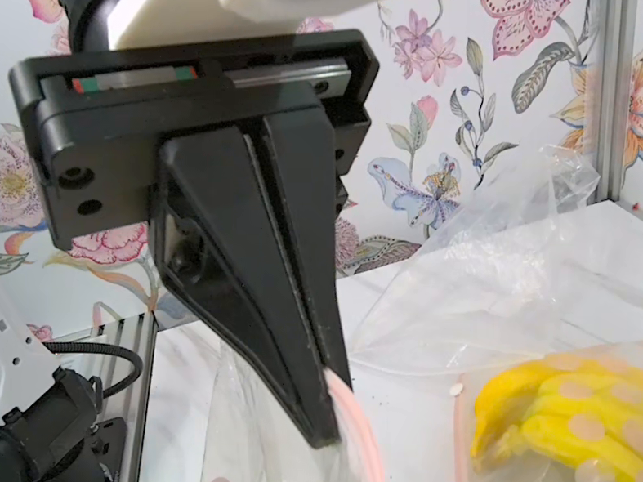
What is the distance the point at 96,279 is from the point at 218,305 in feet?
2.383

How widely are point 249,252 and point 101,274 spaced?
2.471ft

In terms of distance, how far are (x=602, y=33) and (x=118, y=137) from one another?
847 millimetres

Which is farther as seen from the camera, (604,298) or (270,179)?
(604,298)

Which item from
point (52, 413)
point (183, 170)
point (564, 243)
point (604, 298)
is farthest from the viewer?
point (564, 243)

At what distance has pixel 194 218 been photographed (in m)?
0.141

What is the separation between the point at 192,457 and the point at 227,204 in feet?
1.664

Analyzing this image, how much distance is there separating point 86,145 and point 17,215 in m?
0.734

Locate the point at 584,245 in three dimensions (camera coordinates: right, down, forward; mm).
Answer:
(366, 7, 747)

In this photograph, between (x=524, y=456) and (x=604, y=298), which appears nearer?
(x=524, y=456)

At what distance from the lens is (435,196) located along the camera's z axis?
2.823ft

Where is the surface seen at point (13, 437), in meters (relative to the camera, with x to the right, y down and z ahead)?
(-0.248, 0.149, 0.445)

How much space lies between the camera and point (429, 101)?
0.802m

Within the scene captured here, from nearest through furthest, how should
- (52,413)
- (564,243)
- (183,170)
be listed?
(183,170), (52,413), (564,243)

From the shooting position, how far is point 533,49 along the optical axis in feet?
2.613

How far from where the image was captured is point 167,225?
152mm

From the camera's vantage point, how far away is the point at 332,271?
0.141m

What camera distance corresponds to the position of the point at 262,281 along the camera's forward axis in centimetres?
13.3

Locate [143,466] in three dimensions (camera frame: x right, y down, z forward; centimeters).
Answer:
(-19.0, 22.5, 58.1)

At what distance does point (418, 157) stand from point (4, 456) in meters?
0.623

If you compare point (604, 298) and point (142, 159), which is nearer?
point (142, 159)

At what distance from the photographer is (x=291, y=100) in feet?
0.492

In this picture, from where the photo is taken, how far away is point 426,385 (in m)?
0.586
